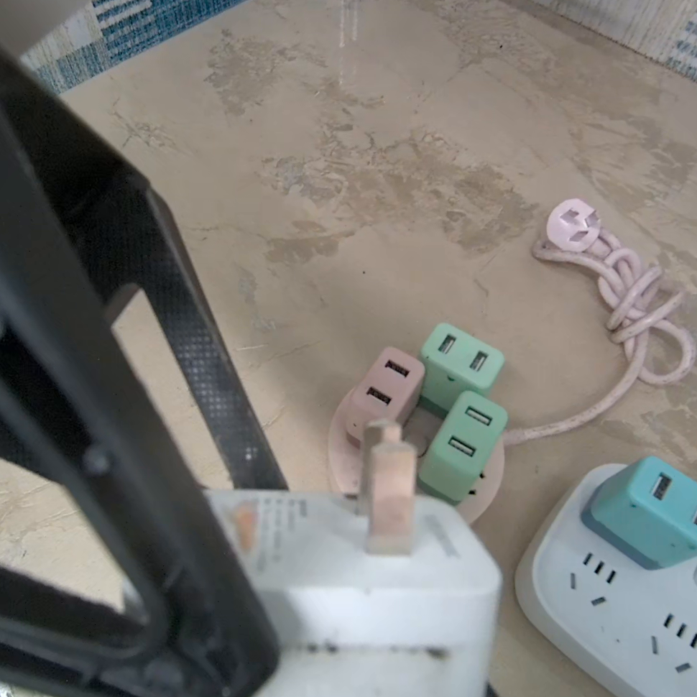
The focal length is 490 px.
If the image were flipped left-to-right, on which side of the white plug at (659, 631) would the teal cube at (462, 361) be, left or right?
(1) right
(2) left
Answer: 1
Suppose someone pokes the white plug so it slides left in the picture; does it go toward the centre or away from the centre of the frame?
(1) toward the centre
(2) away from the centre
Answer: 1
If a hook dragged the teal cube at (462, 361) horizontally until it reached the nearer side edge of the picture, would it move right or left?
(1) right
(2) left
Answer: 1
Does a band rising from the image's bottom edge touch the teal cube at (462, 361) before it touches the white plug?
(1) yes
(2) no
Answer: 2
